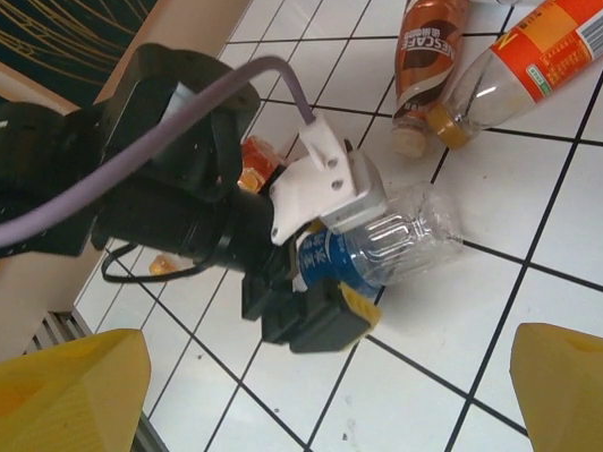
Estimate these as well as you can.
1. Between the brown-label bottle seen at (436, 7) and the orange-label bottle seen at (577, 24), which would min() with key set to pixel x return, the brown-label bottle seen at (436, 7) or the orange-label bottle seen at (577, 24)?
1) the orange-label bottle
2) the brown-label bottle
2
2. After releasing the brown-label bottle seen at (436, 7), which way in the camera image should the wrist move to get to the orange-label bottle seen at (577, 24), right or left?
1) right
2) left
1
